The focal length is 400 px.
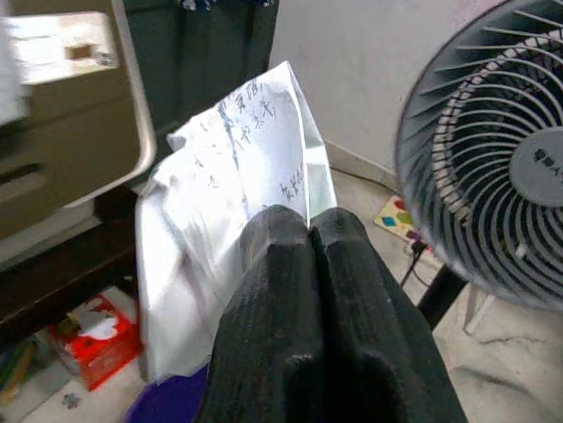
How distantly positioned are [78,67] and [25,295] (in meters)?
0.25

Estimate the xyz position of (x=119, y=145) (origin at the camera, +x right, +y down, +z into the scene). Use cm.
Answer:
(-17.4, -7.1, 42.4)

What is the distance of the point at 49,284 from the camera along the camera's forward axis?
440 mm

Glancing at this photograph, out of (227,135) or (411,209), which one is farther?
(411,209)

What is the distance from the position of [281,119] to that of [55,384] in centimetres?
87.0

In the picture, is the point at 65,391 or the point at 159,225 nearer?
the point at 159,225

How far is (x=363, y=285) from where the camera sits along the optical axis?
2.61 inches

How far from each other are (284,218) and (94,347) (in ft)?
2.53

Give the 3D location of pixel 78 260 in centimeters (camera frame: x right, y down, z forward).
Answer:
(-24.1, 5.8, 46.9)

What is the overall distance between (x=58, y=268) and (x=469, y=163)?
449 millimetres

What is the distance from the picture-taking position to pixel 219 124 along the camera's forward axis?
0.418ft

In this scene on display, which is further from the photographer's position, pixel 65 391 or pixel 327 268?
pixel 65 391

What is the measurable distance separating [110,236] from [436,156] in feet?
1.29

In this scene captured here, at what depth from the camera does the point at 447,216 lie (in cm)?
38.5

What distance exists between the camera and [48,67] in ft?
1.10

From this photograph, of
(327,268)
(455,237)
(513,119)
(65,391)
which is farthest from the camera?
(65,391)

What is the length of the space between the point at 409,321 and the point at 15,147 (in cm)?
36.6

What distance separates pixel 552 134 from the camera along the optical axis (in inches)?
12.08

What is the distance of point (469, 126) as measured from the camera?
1.138 feet

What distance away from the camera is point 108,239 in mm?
501

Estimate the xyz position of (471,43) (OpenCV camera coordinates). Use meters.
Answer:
(0.153, -0.136, 0.323)

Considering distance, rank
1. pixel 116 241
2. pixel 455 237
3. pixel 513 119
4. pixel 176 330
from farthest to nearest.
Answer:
pixel 116 241, pixel 455 237, pixel 513 119, pixel 176 330

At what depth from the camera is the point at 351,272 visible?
6.9 centimetres
